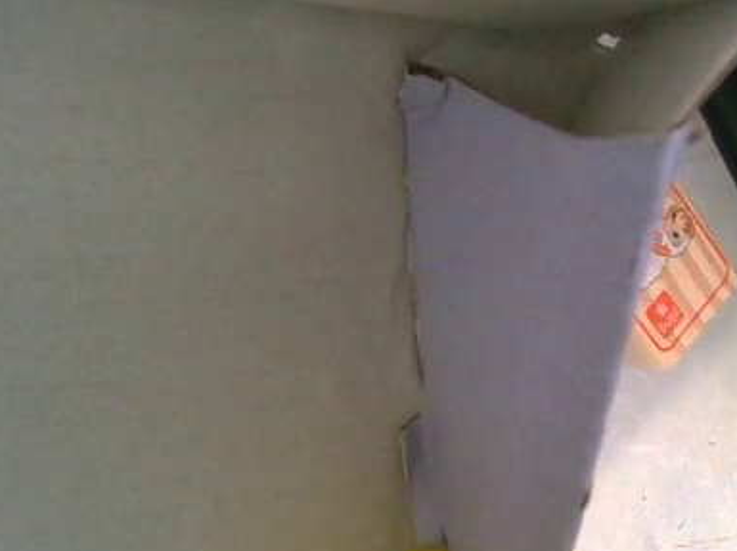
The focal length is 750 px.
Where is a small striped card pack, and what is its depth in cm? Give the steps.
Location: (686, 289)
Edge pixels: (670, 367), (705, 224)
Span in the image = sqrt((705 - 670)^2 + (367 - 224)^2) = 147 px
Real span: about 3.1 cm
Depth = focal length * real span / span in the image = 750 * 3.1 / 147 = 15.8 cm
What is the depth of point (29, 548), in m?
0.117
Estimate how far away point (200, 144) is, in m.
0.128
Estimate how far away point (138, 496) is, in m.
0.125
